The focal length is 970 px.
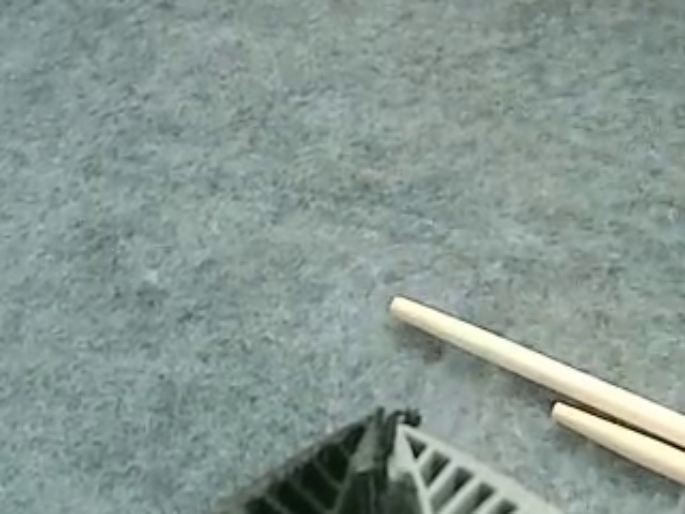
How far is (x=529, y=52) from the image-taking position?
248mm

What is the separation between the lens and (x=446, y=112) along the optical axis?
24.3cm

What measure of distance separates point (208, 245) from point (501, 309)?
0.236 feet

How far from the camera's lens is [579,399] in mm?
197

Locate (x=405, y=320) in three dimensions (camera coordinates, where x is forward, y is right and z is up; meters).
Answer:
(0.214, 0.014, -0.014)

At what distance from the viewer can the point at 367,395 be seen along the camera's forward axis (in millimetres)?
206

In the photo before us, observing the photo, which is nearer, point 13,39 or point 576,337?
point 576,337

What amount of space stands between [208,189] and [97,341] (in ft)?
0.151

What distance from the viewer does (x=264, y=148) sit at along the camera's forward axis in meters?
0.247

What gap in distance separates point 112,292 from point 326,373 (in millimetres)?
57

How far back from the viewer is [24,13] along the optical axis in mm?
292

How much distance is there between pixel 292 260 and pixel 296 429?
4.2 cm

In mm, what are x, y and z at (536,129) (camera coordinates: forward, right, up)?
(235, 47, 31)

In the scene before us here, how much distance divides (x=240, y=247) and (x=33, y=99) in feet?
0.270

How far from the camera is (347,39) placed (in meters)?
0.262

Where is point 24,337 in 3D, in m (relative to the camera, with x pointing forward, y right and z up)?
(0.229, -0.073, -0.019)

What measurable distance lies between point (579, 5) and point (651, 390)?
0.110 m

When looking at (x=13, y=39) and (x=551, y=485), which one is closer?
(x=551, y=485)

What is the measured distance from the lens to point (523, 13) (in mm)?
256

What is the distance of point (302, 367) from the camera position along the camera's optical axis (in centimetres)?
21.2
